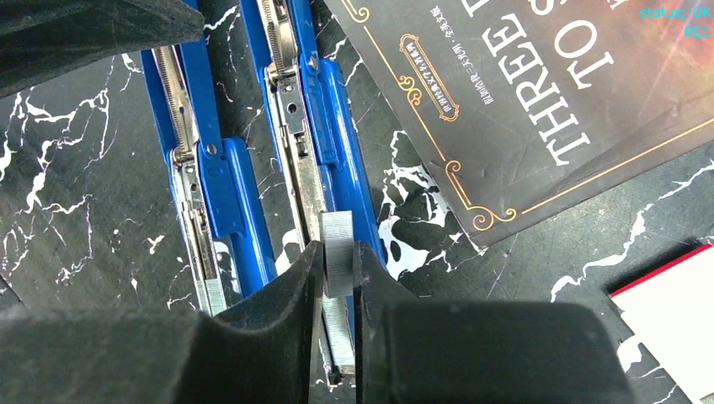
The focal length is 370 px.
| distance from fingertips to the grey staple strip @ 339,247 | 0.5cm |
